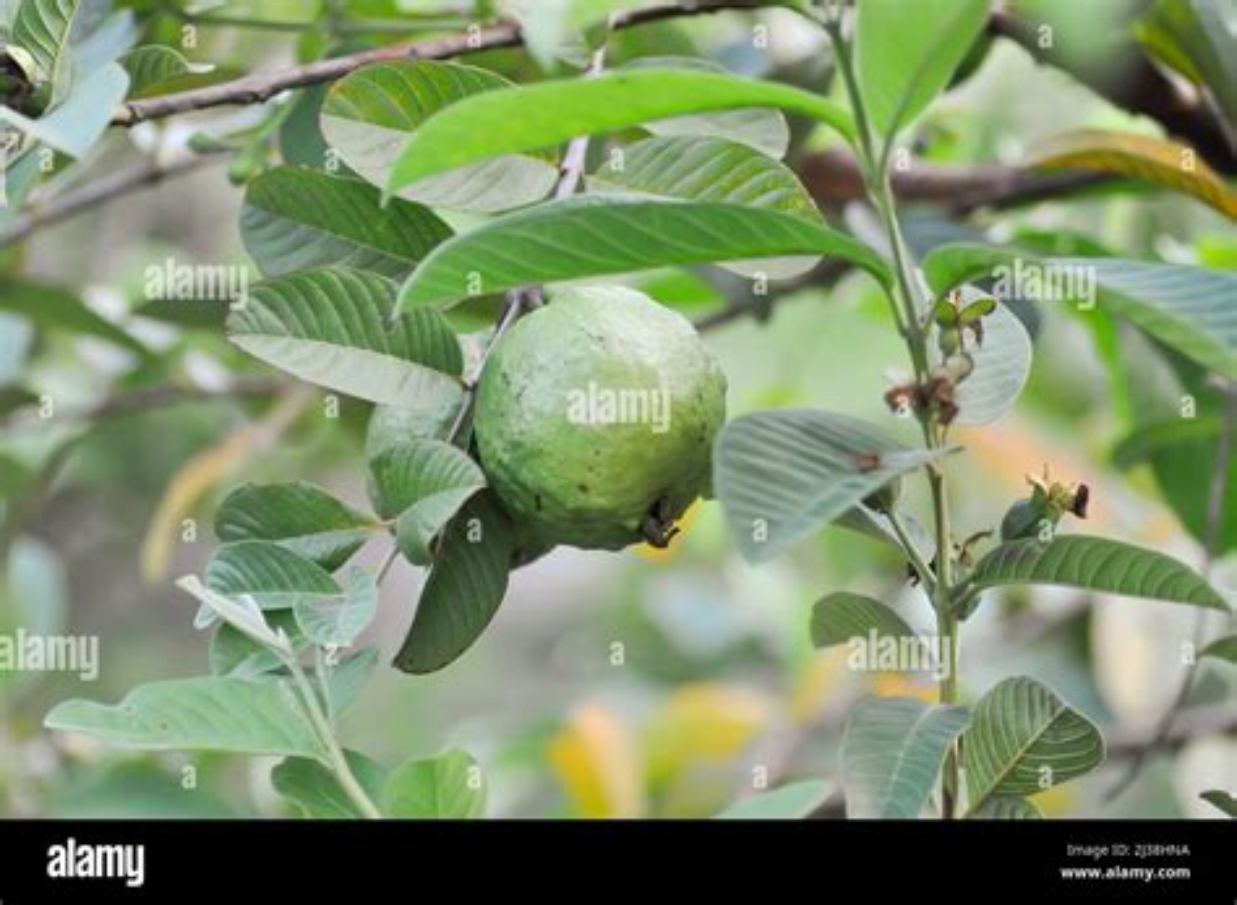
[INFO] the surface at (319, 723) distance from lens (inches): 29.1
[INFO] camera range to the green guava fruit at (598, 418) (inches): 29.5
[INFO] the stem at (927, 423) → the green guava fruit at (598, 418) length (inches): 3.4
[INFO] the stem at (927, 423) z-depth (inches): 28.7
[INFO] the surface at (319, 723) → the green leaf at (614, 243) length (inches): 5.8
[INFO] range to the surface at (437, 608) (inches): 30.6
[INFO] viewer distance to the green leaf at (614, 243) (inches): 27.7
